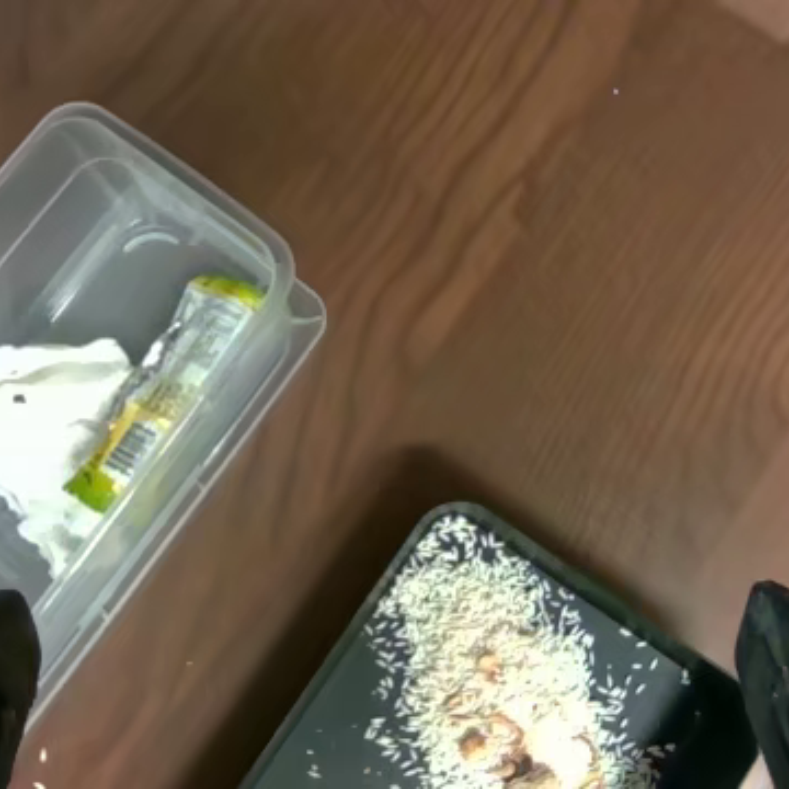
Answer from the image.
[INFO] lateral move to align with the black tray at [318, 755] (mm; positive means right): -29
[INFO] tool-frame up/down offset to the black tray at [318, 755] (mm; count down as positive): 251
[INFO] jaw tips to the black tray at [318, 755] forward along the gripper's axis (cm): 18.3
